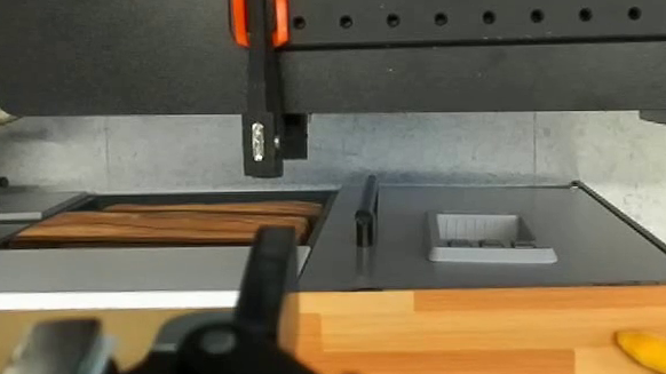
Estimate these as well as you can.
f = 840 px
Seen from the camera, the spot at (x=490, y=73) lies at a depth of 0.461 meters.
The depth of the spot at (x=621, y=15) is 0.441 meters.
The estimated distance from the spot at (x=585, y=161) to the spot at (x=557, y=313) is 0.556 meters.
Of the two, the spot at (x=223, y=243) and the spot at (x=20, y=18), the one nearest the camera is the spot at (x=20, y=18).
